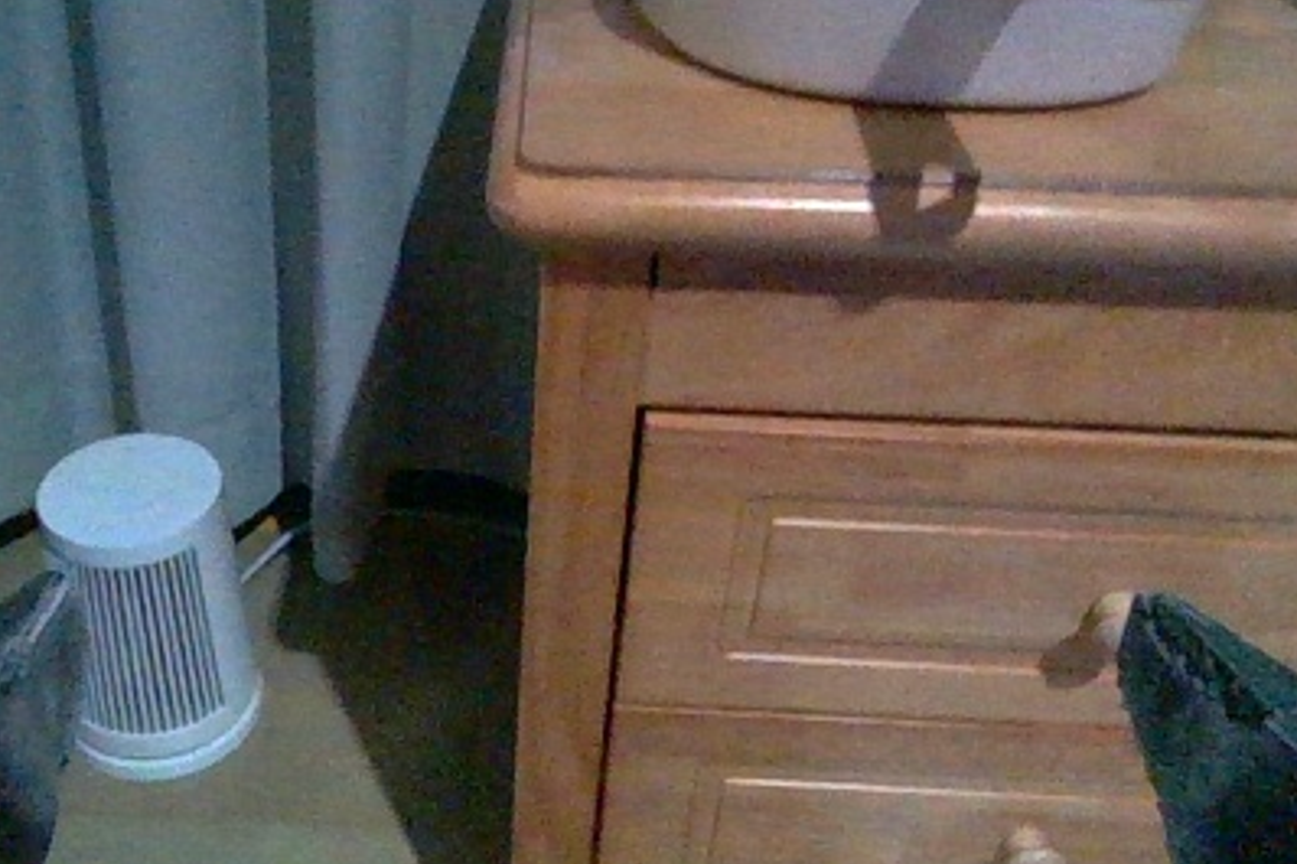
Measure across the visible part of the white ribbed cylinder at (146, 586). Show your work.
Physical size: about 22.0 cm
Opposite edges: (120, 438), (181, 775)
Size in pixels = sqrt((181 - 120)^2 + (775 - 438)^2) = 342 px
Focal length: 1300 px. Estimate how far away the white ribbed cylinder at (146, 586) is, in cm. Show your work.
Distance = focal length * physical size / size in pixels = 1300 * 22.0 / 342 = 83.6 cm
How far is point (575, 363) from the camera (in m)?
0.449
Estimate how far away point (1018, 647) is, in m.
0.511
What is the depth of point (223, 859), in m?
0.776
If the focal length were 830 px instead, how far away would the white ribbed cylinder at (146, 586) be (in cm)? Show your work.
Distance = focal length * physical size / size in pixels = 830 * 22.0 / 342 = 53.4 cm
